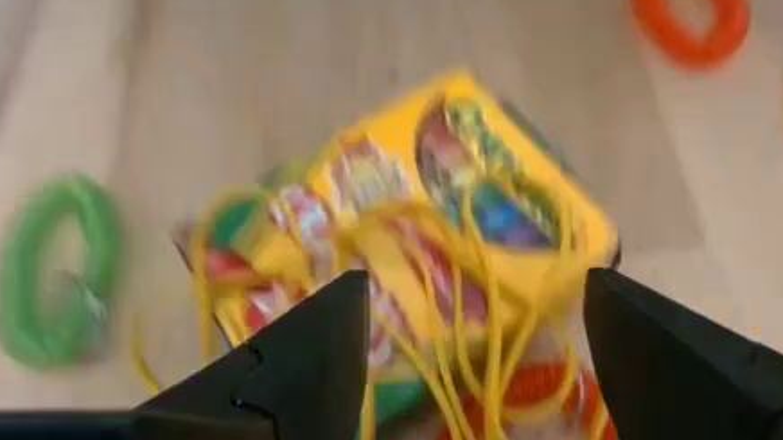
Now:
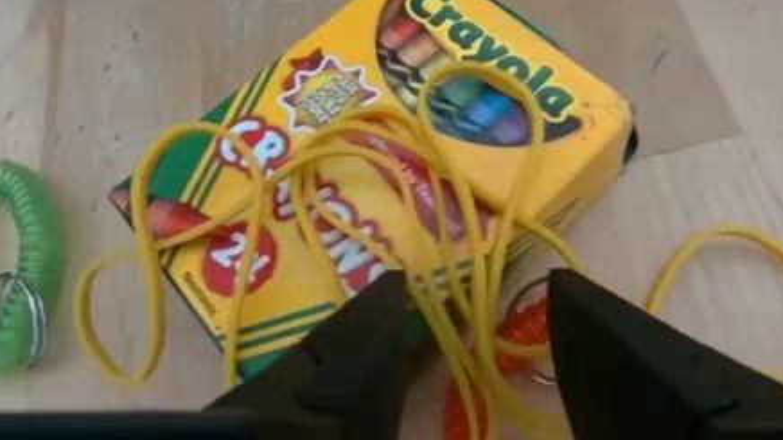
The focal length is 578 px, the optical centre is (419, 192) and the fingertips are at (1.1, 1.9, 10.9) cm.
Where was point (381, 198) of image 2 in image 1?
[403, 277]
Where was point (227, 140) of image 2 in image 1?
[277, 204]
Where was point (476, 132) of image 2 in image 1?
[491, 233]
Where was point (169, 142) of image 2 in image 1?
[227, 197]
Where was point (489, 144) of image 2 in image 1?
[500, 246]
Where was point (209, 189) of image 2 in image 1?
[257, 244]
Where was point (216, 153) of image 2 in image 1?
[267, 213]
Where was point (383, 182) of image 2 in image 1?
[407, 264]
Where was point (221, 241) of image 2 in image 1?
[263, 291]
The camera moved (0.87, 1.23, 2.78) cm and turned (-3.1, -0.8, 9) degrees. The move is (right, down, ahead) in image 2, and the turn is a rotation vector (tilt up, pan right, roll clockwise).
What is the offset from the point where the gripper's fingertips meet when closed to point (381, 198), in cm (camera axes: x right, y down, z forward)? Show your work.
Match in image 1: (403, 277)
Lens distortion: small
Corrected for the turn = (403, 277) rotated by (3.1, 0.8, -9) degrees = (422, 246)
Disparity in y = 246 − 198 = 48 px
Pixels from centre = 246 − 192 = 54 px
Depth = (focal length × move down − pixels from centre × move ahead) / disparity = (578 × 1.23 − 54 × 2.78) / 48 = (710.94 − 150.12) / 48 = 560.82 / 48 = 11.7 cm
Right of the camera = (x − centre x) × depth / focal length = (381 − 419) × 11.7 / 578 = -0.8 cm
Down from the camera = (y − centre y) × depth / focal length = (198 − 192) × 11.7 / 578 = 0.1 cm
Offset = (right, down, depth) − fingertips = (-0.8, 0.1, 11.7) − (1.1, 1.9, 10.9) = (-1.9, -1.8, 0.8) cm
Would closing now pinch that exact spot? maybe
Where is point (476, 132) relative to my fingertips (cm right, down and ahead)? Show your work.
Match in image 1: (491, 233)
Lens distortion: small
Corrected for the turn = (491, 233) rotated by (3.1, 0.8, -9) degrees = (502, 189)
Disparity in y = 189 − 132 = 57 px
Pixels from centre = 189 − 192 = -3 px
Depth = (focal length × move down − pixels from centre × move ahead) / disparity = (578 × 1.23 − (-3) × 2.78) / 57 = (710.94 − (-8.34)) / 57 = 719.28 / 57 = 12.6 cm
Right of the camera = (x − centre x) × depth / focal length = (476 − 419) × 12.6 / 578 = 1.2 cm
Down from the camera = (y − centre y) × depth / focal length = (132 − 192) × 12.6 / 578 = -1.3 cm
Offset = (right, down, depth) − fingertips = (1.2, -1.3, 12.6) − (1.1, 1.9, 10.9) = (0.1, -3.2, 1.7) cm
Would closing now pinch that exact spot? no
